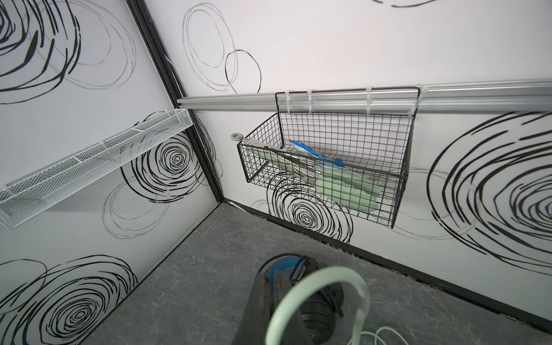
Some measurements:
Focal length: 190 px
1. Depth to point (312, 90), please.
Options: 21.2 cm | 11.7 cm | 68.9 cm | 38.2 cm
38.2 cm
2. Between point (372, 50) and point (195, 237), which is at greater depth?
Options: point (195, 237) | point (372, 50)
point (195, 237)
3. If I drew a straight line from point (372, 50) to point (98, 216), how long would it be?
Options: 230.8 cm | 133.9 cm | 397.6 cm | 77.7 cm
77.7 cm
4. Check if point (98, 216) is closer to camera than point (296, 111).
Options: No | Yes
No
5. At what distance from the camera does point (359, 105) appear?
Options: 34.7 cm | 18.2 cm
34.7 cm
